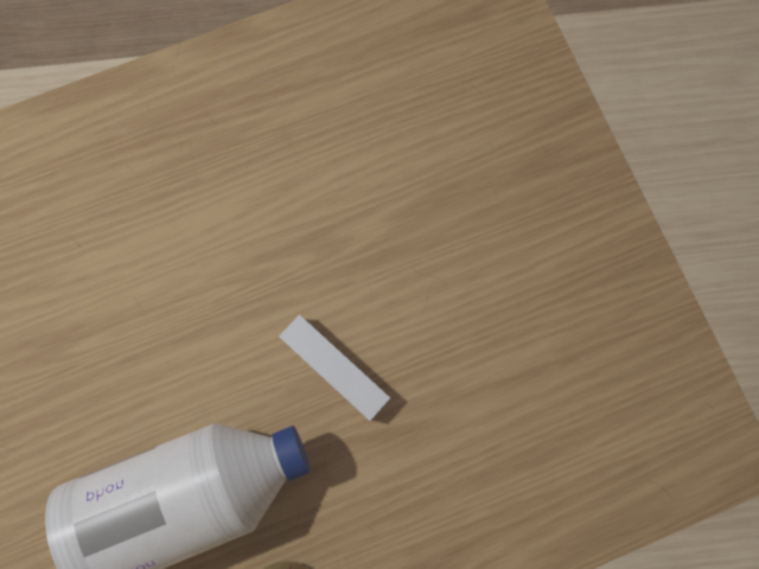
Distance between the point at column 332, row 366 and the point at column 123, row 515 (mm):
145 mm
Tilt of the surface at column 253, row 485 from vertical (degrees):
48 degrees
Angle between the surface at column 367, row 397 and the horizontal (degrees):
0 degrees
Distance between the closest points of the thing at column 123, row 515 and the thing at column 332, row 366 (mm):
35 mm
